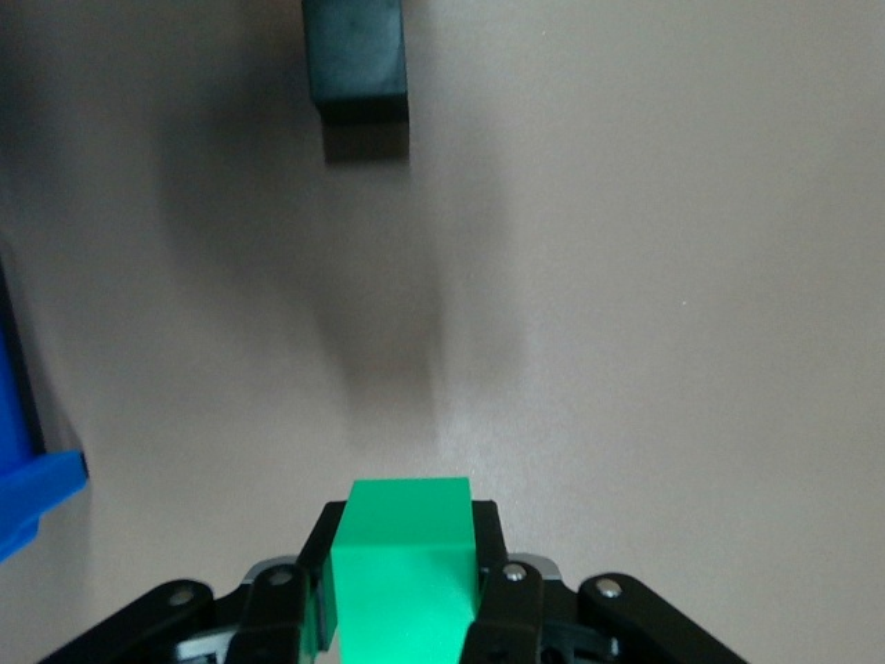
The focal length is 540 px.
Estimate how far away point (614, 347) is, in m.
0.239
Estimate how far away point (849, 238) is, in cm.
23.8
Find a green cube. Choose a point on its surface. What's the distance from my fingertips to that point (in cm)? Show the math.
Where the fingertips would meet: pixel (410, 529), depth ≈ 16.4 cm
Green cube: pixel (404, 570), depth ≈ 12.3 cm
Ahead = object depth - fingertip depth = 12.3 - 16.4 = -4.1 cm
Right of the fingertips ≈ 0.1 cm
Down from the fingertips ≈ -0.5 cm
Distance = √(ahead² + right² + down²) = √((-4.1)² + 0.1² + (-0.5)²) = 4.1 cm
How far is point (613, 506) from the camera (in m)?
0.248
